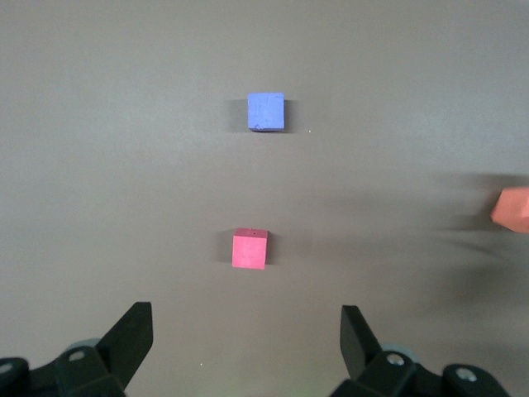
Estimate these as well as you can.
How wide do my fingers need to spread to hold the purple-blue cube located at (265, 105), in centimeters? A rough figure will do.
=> 6 cm or so.
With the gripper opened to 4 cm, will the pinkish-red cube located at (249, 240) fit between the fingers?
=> Nope.
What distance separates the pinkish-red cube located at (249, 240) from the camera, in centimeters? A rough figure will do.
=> Estimated at 58 cm.
